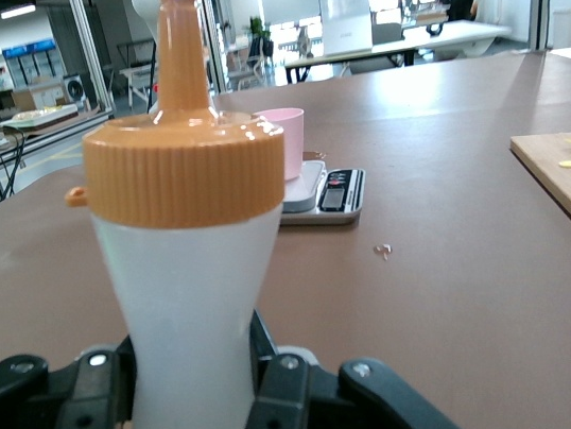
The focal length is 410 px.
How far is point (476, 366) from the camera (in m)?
0.261
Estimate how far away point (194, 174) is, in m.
0.079
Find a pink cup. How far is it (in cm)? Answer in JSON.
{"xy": [289, 118], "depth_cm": 49.8}
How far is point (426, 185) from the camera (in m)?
0.532
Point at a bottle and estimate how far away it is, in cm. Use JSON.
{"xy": [183, 192], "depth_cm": 8.0}
